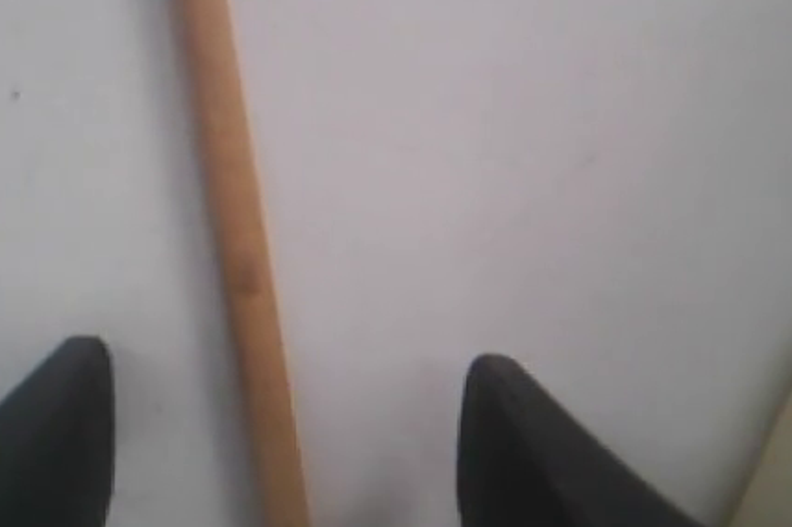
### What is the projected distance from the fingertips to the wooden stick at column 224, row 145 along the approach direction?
approximately 1.2 centimeters

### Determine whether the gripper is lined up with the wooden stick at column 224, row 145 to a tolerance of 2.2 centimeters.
no

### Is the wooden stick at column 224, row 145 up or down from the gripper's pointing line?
up

